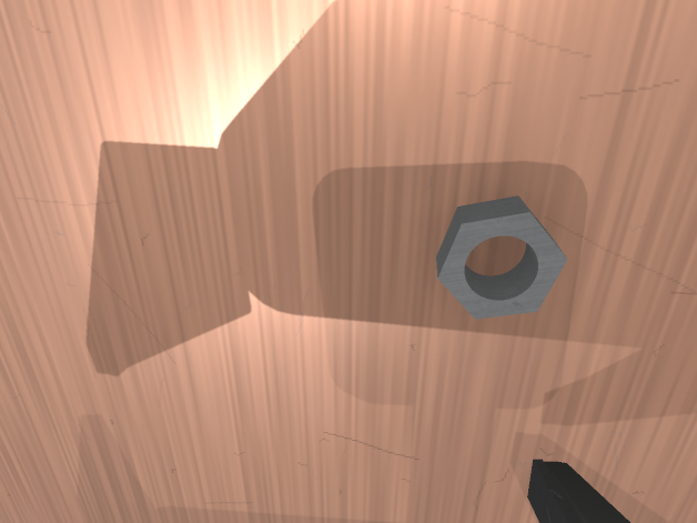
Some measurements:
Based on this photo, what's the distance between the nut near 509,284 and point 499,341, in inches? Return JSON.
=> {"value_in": 0.6}
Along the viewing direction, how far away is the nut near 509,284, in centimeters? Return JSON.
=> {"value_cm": 7.0}
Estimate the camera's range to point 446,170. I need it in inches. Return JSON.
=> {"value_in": 2.7}
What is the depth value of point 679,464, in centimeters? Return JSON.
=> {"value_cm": 8.5}
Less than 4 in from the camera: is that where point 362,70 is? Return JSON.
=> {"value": true}
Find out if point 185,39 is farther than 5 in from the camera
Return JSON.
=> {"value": false}
